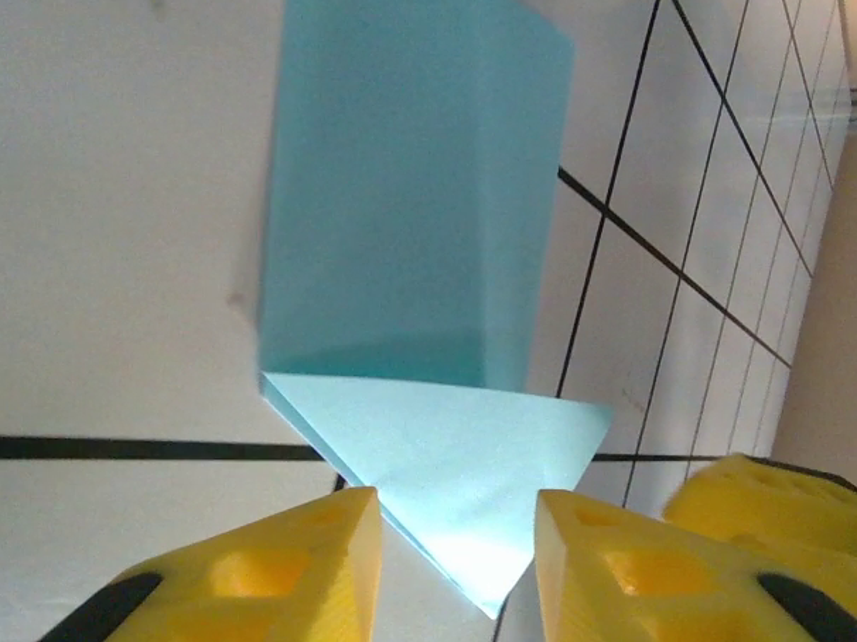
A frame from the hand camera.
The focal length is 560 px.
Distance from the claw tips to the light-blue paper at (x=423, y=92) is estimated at 101 mm.
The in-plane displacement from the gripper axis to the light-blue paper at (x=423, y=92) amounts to 8 mm to the left and 59 mm up.
